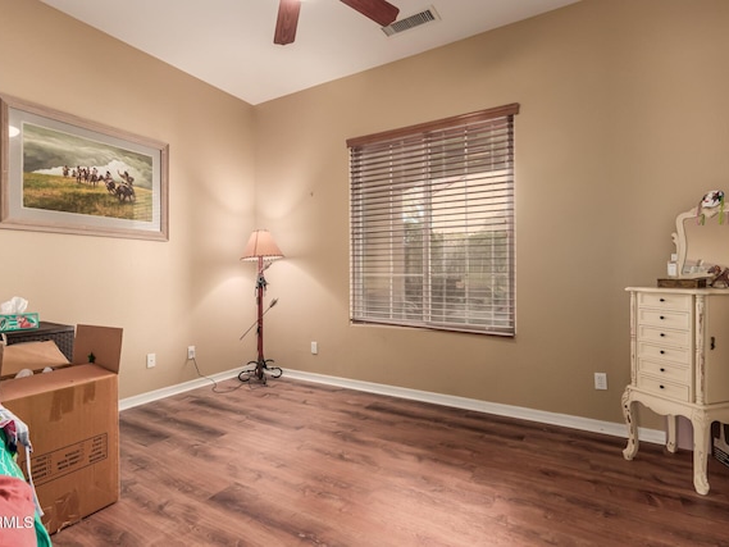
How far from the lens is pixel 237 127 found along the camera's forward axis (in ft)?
13.6

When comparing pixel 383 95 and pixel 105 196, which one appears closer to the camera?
pixel 105 196

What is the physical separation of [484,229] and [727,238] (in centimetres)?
138

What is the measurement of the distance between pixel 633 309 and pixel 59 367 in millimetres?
3055

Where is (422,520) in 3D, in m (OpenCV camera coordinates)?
(0.25, 1.09, 1.78)

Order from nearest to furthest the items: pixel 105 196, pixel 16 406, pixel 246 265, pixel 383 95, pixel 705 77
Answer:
pixel 16 406
pixel 705 77
pixel 105 196
pixel 383 95
pixel 246 265

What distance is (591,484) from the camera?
2.07 meters

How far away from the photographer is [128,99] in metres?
3.19

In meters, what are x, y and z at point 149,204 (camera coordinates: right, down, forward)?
(-1.82, -0.58, 3.34)

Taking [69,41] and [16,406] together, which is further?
[69,41]

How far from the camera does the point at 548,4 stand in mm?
2819

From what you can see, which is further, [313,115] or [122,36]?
[313,115]

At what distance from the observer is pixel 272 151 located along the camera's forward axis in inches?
166

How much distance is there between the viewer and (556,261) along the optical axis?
2874mm

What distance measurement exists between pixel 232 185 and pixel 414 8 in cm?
232

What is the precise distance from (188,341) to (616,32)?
159 inches

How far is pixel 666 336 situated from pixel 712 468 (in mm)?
792

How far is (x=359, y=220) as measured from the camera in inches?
148

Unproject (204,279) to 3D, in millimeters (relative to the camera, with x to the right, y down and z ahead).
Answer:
(-1534, 61, 3805)

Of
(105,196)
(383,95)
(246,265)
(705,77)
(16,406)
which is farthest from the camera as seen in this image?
(246,265)

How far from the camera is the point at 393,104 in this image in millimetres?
3527

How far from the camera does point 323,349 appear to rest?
3903 millimetres

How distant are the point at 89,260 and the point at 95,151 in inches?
32.3
